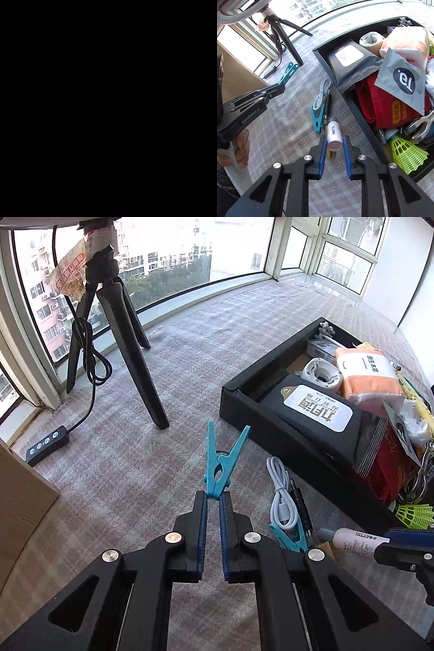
Input: Work out how far the black pen at (x=327, y=106) is from the camera's viewpoint. Give it in cm.
Output: 19.2
Input: What's the distance from my viewpoint to the green shuttlecock at (x=408, y=157)? Give it in cm.
Output: 8.7
Input: Depth reading at the small white bottle at (x=334, y=135)? Give it in cm.
Output: 12.2
Input: does the wooden peg at (x=330, y=154) sit closer to the lens than the black container at (x=361, y=115) does
Output: No
Input: What's the range from the camera to the red bag at (x=388, y=106)? Give it in cm.
Output: 11.0
Input: Is the spot at pixel (x=257, y=67) set back farther from the camera than the spot at pixel (x=349, y=129)?
Output: Yes
Input: In this picture, how far from the camera is the spot at pixel (x=382, y=158)? Give it in cm.
Output: 10.3
